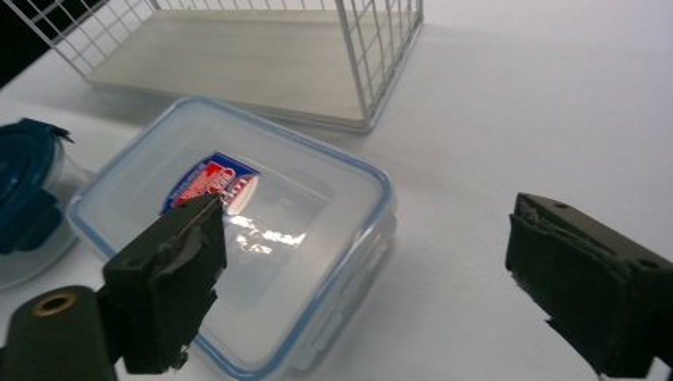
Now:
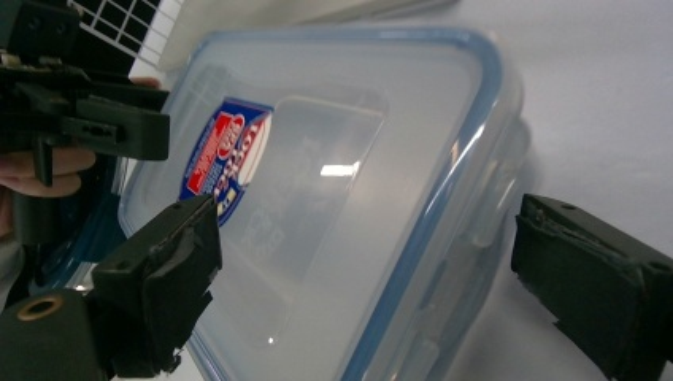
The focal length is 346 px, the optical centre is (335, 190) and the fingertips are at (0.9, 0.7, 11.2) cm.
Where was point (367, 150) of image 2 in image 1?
[318, 218]
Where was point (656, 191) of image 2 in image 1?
[442, 266]
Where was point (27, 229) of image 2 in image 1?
out of view
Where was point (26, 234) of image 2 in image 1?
out of view
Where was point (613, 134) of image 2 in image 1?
[430, 233]
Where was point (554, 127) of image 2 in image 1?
[406, 223]
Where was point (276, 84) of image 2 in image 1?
[261, 158]
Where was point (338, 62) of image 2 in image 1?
[308, 162]
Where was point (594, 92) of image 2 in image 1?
[426, 210]
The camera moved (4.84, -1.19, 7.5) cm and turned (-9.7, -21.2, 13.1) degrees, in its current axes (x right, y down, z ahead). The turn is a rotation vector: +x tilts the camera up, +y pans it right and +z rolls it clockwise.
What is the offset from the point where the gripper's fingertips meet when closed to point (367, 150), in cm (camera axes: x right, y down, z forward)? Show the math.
In image 1: (318, 218)
Lens distortion: small
Corrected for the turn = (318, 218) rotated by (9.7, 21.2, -13.1) degrees = (450, 147)
Parallax in x = 450 - 367 = 83 px
Pixels from centre = 450 - 335 = 115 px
Depth = (focal length × move right - pixels from centre × move ahead) / parallax = (346 × 4.84 - 115 × 7.5) / 83 = (1674.64 - 862.5) / 83 = 812.14 / 83 = 9.8 cm
Right of the camera = (x - centre x) × depth / focal length = (367 - 335) × 9.8 / 346 = 0.9 cm
Down from the camera = (y - centre y) × depth / focal length = (150 - 190) × 9.8 / 346 = -1.1 cm
From the fingertips = (right, down, depth) - fingertips = (0.9, -1.1, 9.8) - (0.9, 0.7, 11.2) = (0.0, -1.8, -1.4) cm
Between the fingers? no
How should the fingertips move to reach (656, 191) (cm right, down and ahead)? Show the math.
In image 1: (442, 266)
Lens distortion: small
Corrected for the turn = (442, 266) rotated by (9.7, 21.2, -13.1) degrees = (616, 168)
Parallax in x = 616 - 656 = -40 px
Pixels from centre = 616 - 335 = 281 px
Depth = (focal length × move right - pixels from centre × move ahead) / parallax = (346 × 4.84 - 281 × 7.5) / (-40) = (1674.64 - 2107.5) / (-40) = -432.86 / (-40) = 10.8 cm
Right of the camera = (x - centre x) × depth / focal length = (656 - 335) × 10.8 / 346 = 10.0 cm
Down from the camera = (y - centre y) × depth / focal length = (191 - 190) × 10.8 / 346 = 0.0 cm
From the fingertips = (right, down, depth) - fingertips = (10.0, 0.0, 10.8) - (0.9, 0.7, 11.2) = (9.1, -0.7, -0.4) cm
Between the fingers? no
